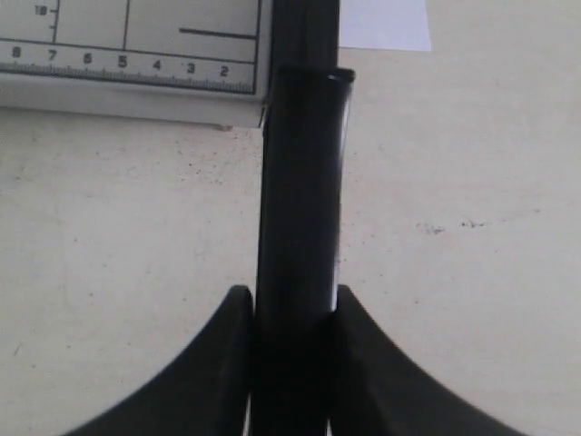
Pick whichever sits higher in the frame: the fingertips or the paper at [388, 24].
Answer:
The paper at [388, 24]
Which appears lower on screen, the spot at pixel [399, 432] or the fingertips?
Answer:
The spot at pixel [399, 432]
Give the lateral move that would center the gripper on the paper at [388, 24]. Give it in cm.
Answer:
4.2 cm right
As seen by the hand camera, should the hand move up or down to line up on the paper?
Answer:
Up
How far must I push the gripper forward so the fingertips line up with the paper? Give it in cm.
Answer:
9.3 cm
